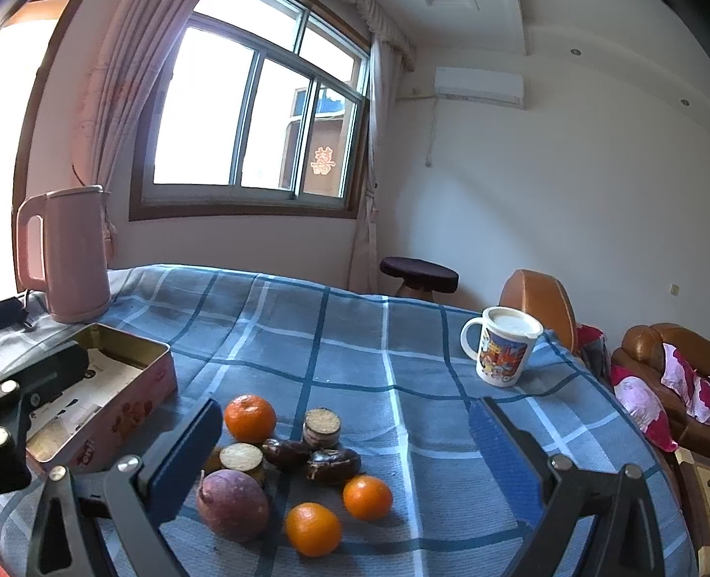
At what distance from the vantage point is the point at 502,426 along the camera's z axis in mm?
84

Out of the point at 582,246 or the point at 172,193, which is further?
the point at 582,246

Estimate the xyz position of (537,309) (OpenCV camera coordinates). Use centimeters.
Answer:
(80.5, 7.4, 113.2)

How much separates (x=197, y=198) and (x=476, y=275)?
217.0cm

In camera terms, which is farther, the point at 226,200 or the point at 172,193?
the point at 226,200

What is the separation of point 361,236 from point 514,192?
138.5 centimetres

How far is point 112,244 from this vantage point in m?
0.835

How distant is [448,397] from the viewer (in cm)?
35.2

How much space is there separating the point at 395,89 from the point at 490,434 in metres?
2.904

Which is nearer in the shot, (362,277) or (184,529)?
(184,529)

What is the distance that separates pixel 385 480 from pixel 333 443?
0.185 ft

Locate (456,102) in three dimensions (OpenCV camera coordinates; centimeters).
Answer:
(91.1, -167.9, 217.7)

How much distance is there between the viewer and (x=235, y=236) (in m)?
1.510

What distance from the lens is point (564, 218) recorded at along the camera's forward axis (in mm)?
1920

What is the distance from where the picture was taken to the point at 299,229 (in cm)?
196.6

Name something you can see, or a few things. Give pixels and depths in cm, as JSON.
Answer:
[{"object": "printed mug", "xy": [501, 353], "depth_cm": 37.5}, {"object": "dark stool", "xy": [418, 273], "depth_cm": 210.7}, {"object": "purple round fruit", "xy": [232, 504], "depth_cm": 12.8}, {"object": "large orange", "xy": [249, 418], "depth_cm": 22.3}]

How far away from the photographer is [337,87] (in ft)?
6.142

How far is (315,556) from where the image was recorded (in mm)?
128
